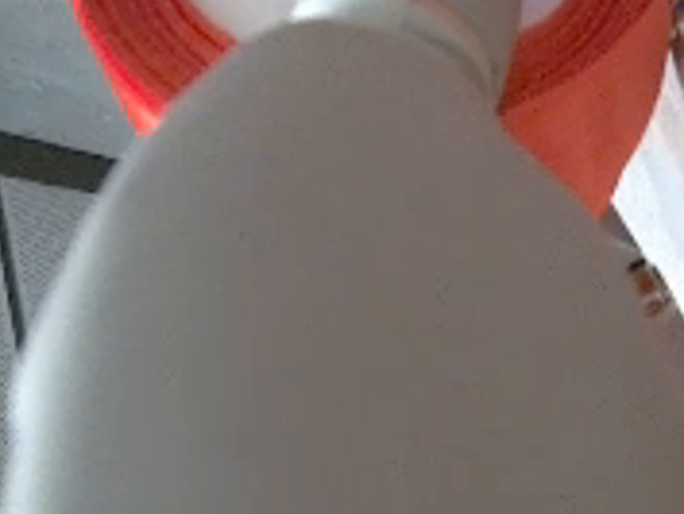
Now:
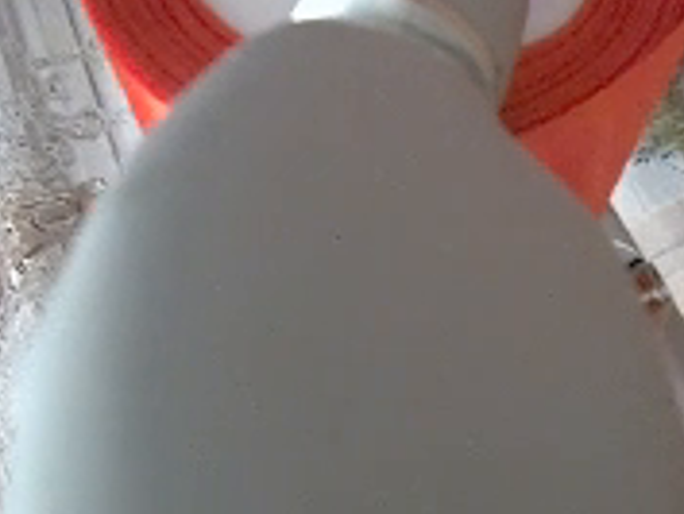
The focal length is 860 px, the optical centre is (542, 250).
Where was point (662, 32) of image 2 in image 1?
moved
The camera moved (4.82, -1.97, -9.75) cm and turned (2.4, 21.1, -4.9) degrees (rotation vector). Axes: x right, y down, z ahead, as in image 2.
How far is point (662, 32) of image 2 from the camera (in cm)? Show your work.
Same point in image 1: it moved, so can't triangulate
Estimated depth ≈ 11.6 cm
